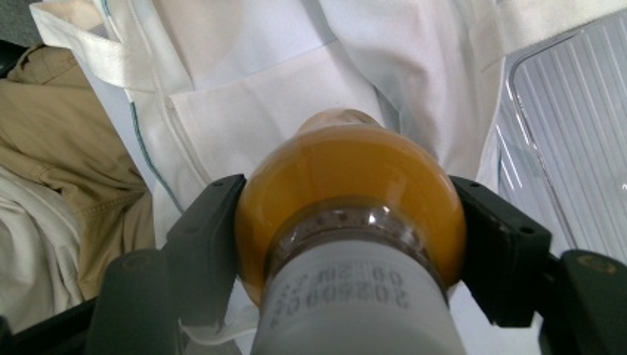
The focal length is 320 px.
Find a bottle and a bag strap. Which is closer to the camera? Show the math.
Bottle: pixel (351, 225), depth ≈ 6.8 cm
Bag strap: pixel (521, 22), depth ≈ 14.2 cm
Depths: 6.8 < 14.2
Closer to the camera: bottle
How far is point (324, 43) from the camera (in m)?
0.239
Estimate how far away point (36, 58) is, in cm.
39.2
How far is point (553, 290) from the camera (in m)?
0.067
